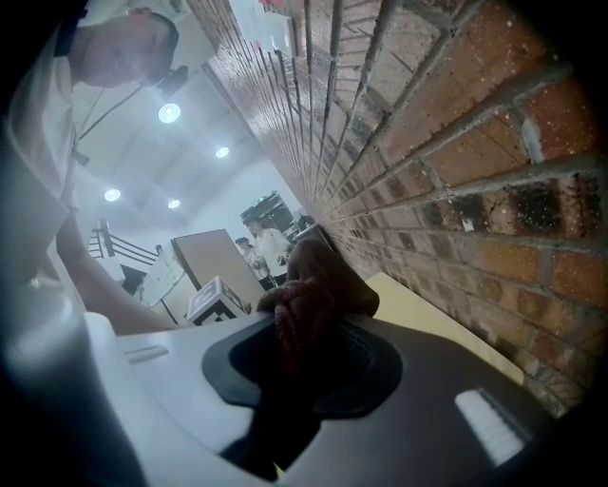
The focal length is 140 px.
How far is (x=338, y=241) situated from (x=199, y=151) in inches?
223.83

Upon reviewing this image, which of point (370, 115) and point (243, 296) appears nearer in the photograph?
point (370, 115)

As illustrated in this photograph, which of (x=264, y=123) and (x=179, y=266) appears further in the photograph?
(x=179, y=266)

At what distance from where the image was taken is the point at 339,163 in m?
0.373

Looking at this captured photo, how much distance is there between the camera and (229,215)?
5.289 metres

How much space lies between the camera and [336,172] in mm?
436

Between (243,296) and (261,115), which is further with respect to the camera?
(243,296)

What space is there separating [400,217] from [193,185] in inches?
262.06

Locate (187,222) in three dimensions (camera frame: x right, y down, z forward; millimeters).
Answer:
(-4875, -622, 5002)

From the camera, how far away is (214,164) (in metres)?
4.676

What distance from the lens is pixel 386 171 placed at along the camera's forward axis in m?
0.225

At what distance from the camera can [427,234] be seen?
0.209 m

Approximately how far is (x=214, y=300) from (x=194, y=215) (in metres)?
6.631

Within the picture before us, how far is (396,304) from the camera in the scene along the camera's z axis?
0.380m

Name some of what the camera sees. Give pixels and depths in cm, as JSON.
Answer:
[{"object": "cloth", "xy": [309, 286], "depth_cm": 8.6}]

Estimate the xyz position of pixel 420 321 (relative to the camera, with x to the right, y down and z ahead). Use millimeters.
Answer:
(292, 212, 274)

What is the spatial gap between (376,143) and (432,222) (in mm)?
157

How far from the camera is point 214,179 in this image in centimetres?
488.6
